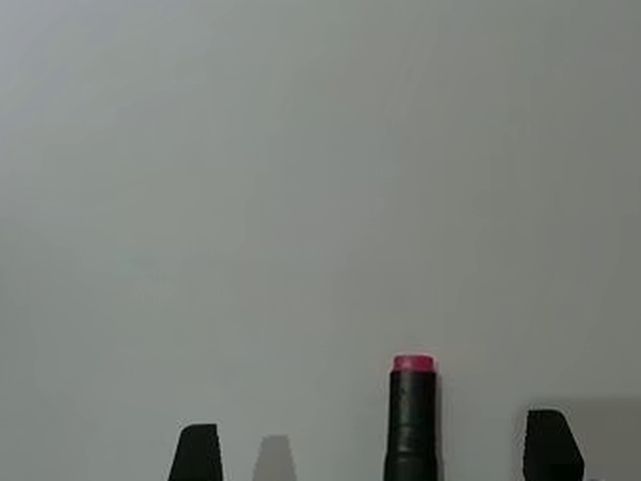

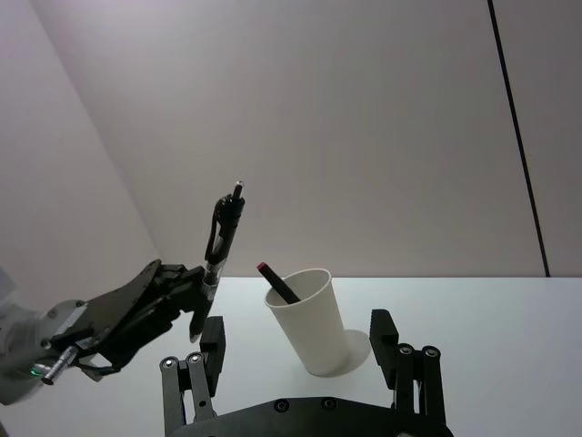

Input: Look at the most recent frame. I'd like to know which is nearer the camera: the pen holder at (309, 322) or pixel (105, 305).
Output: pixel (105, 305)
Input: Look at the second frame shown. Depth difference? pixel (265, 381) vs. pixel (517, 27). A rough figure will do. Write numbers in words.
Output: one hundred fifteen millimetres
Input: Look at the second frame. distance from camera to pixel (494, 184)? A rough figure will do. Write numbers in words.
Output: four hundred fifty-two millimetres
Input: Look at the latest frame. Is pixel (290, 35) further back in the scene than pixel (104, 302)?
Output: yes
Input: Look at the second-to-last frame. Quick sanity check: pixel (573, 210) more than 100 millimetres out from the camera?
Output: yes
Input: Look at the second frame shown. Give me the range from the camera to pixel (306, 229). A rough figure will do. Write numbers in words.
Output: six hundred seventy-eight millimetres
